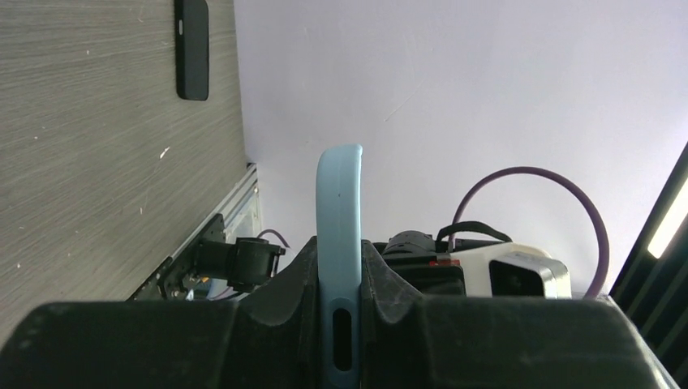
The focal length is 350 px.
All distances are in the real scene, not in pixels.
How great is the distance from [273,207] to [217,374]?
2.892 ft

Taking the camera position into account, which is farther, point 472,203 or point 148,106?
point 472,203

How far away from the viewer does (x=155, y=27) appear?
445 millimetres

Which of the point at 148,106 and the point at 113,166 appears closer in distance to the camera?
the point at 113,166

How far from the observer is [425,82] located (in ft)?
2.34

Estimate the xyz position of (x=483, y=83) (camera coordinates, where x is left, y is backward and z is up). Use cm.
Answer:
(-28.1, -70.4, 22.5)

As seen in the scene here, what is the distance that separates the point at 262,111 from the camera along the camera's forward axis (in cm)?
77.7

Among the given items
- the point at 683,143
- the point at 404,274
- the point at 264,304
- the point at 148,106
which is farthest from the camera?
the point at 683,143

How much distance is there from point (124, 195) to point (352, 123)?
1.568ft

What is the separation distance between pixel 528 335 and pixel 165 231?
1.826ft

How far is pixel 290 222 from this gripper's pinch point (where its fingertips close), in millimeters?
778

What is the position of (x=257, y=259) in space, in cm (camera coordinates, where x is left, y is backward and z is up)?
(13.9, -56.3, -10.4)

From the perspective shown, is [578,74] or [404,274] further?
[578,74]

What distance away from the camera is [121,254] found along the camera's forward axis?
425 millimetres

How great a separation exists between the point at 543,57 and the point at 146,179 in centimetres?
72.1

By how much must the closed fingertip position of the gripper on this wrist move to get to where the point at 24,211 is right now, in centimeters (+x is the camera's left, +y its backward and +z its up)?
(27.5, -15.2, 0.4)

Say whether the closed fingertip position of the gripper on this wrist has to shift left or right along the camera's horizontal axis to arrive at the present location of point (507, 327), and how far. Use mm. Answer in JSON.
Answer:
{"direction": "right", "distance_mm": 18}

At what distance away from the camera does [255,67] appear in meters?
0.73

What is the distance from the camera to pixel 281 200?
886 millimetres

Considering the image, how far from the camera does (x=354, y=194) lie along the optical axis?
0.09 metres

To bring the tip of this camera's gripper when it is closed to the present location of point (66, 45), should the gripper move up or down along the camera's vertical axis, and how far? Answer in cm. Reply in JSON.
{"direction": "up", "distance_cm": 15.9}

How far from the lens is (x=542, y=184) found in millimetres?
792

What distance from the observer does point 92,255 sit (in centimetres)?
38.0

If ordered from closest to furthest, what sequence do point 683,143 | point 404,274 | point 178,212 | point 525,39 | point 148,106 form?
point 404,274 → point 148,106 → point 178,212 → point 525,39 → point 683,143

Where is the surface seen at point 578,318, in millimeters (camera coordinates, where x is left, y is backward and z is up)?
(-22, -33, -12)

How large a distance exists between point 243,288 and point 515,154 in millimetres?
622

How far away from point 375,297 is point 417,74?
0.70 metres
